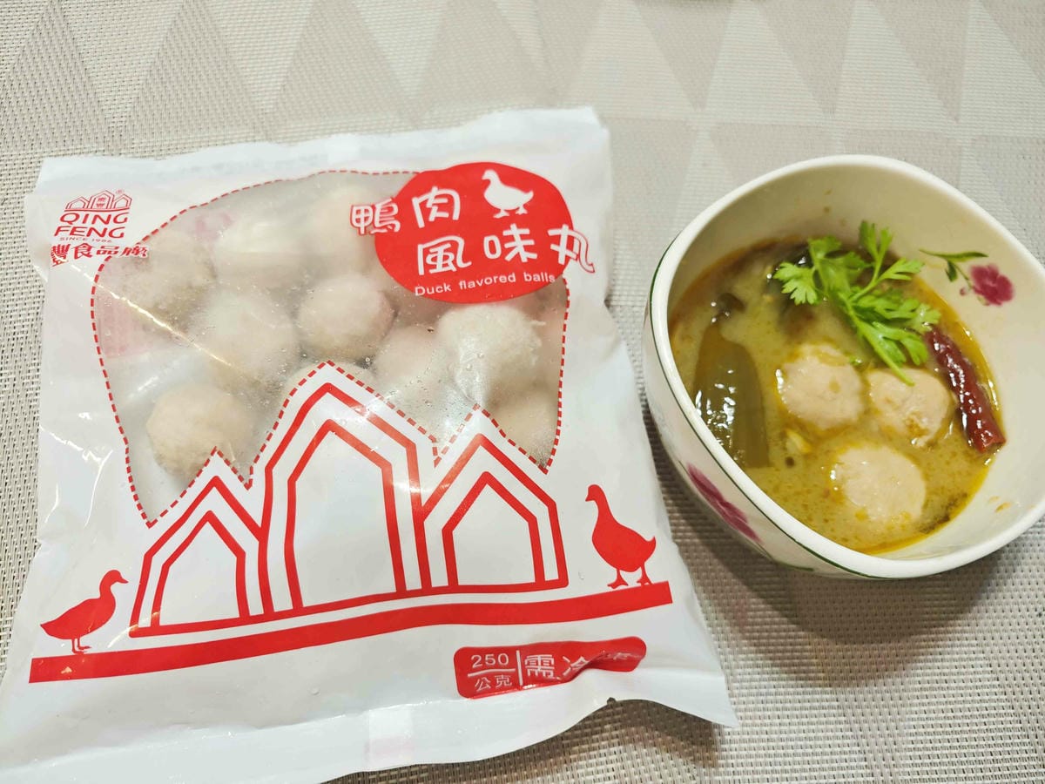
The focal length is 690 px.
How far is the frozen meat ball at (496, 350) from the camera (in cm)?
22.2
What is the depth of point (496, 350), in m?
0.21
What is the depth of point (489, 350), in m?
0.21
